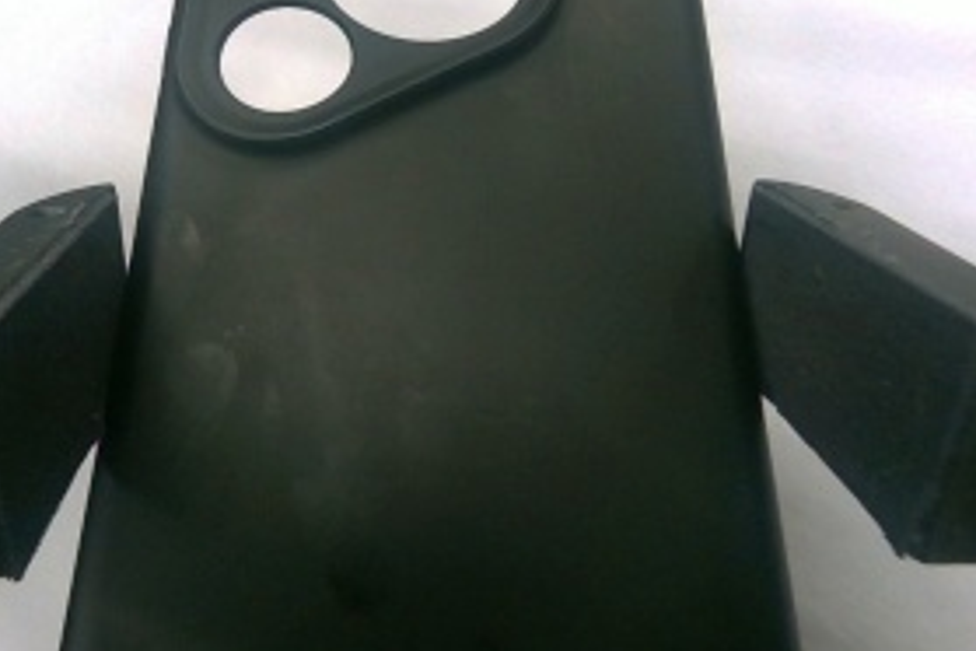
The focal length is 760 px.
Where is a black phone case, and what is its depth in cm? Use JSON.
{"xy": [435, 460], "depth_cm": 8.2}
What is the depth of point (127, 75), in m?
0.27
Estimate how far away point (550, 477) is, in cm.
8.2
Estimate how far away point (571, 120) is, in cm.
9.5
